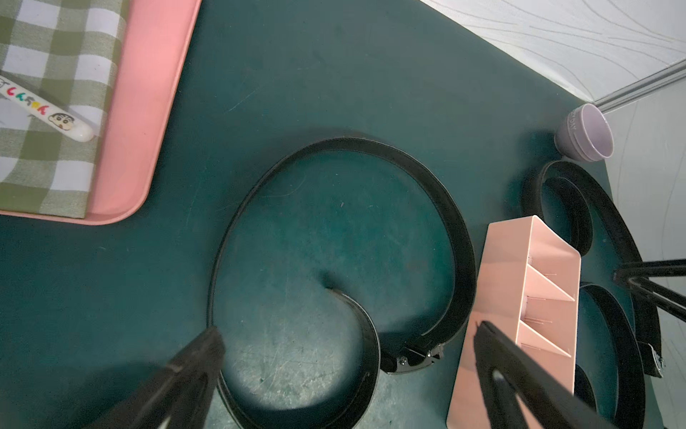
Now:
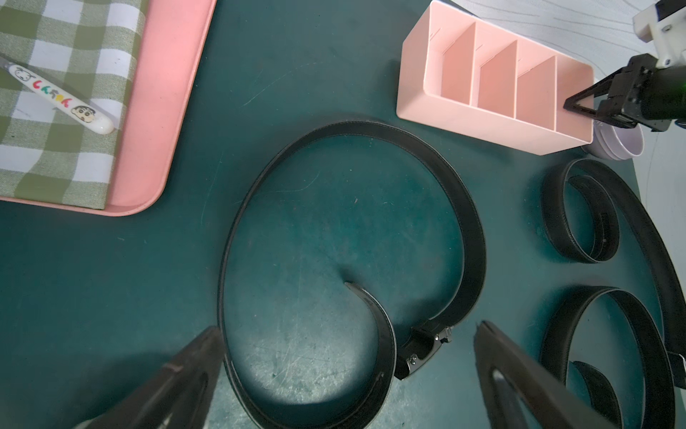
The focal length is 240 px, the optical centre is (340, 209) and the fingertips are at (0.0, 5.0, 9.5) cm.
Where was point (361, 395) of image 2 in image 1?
[349, 395]
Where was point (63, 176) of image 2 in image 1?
[40, 184]
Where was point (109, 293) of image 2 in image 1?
[91, 303]
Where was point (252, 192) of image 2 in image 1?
[246, 202]
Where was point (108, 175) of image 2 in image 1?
[88, 183]
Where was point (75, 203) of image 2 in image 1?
[53, 212]
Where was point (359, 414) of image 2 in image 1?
[347, 414]
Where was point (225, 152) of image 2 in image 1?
[210, 158]
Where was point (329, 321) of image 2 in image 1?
[316, 324]
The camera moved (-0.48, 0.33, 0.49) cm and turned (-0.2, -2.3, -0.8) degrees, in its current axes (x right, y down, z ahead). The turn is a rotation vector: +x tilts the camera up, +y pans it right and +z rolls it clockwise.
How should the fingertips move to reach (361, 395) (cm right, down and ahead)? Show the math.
In image 1: (349, 395)
Lens distortion: small
With the camera's turn undone = (349, 395) rotated by (0.2, 2.3, 0.8) degrees = (356, 394)
Shift in x = 356 - 361 = -5 px, too small to triangulate
Estimated depth ≈ 25.8 cm
Right of the camera ≈ 2.3 cm
Down from the camera ≈ 18.7 cm
From the fingertips = (right, down, depth) - fingertips = (2.3, 18.7, 25.8) - (0.0, 5.0, 9.5) = (2.3, 13.7, 16.3) cm
Is that point where the fingertips would close? no
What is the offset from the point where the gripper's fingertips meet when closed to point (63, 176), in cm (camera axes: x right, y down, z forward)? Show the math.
In image 1: (40, 184)
Lens distortion: small
With the camera's turn undone = (40, 184) rotated by (0.2, 2.3, 0.8) degrees = (64, 180)
Shift in y = 180 - 176 = 4 px, too small to triangulate
Estimated depth ≈ 19.6 cm
Right of the camera ≈ -22.8 cm
Down from the camera ≈ -2.6 cm
From the fingertips = (right, down, depth) - fingertips = (-22.8, -2.6, 19.6) - (0.0, 5.0, 9.5) = (-22.8, -7.6, 10.1) cm
Is that point where the fingertips would close? no
